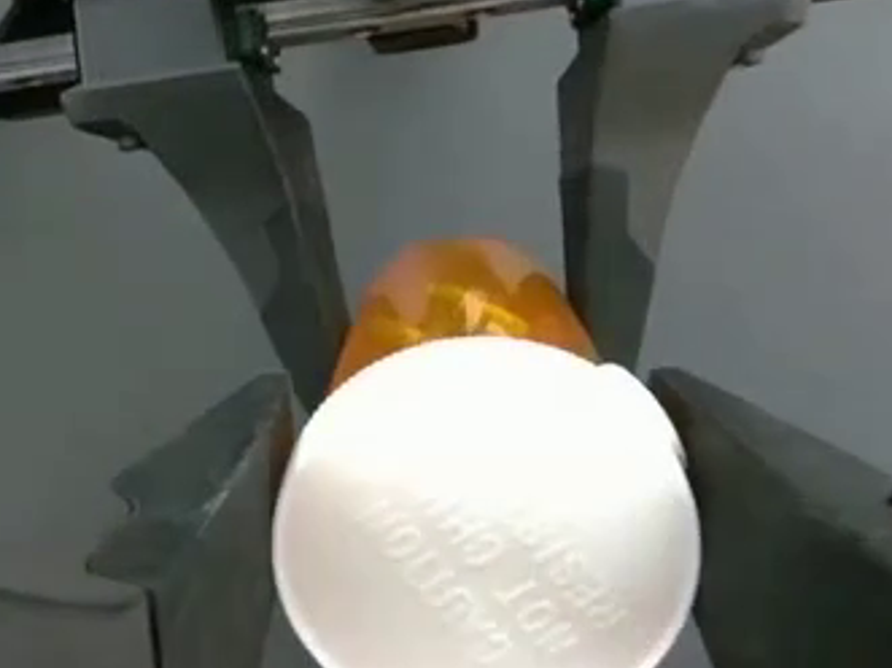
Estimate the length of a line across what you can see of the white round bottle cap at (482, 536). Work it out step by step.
True size: about 4.1 cm
Endpoints: (276, 536), (696, 536)
Size in pixels = 696 - 276 = 420 px
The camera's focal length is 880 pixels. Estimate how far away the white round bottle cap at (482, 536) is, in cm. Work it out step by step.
Distance = focal length * true size / size in pixels = 880 * 4.1 / 420 = 8.6 cm
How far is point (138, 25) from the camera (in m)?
0.130
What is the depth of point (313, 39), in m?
0.148
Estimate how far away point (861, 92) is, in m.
0.462
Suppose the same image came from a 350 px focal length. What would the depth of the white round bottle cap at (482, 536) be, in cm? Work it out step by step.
Distance = focal length * true size / size in pixels = 350 * 4.1 / 420 = 3.4 cm
